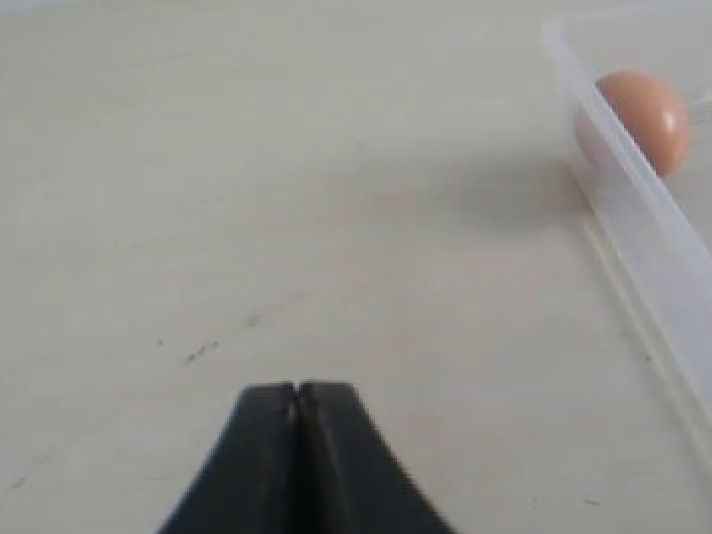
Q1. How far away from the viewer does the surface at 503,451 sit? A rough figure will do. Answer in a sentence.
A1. From the viewpoint of this photo, the surface at 503,451 is 13in away.

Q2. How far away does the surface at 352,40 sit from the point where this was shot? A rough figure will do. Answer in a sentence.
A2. From where the picture was taken, the surface at 352,40 is about 22in away.

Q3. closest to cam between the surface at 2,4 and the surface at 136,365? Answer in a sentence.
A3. For the surface at 2,4 versus the surface at 136,365, closer to the camera is the surface at 136,365.

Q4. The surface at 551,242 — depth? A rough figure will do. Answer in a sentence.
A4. The surface at 551,242 appears at a camera distance of 16in.

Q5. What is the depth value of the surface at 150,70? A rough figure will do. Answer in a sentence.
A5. In this image, the depth of the surface at 150,70 is roughly 22in.

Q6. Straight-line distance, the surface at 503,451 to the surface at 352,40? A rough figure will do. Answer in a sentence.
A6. The estimated distance from the surface at 352,40 to the surface at 503,451 is 12in.

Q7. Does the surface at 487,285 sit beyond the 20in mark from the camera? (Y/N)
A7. N

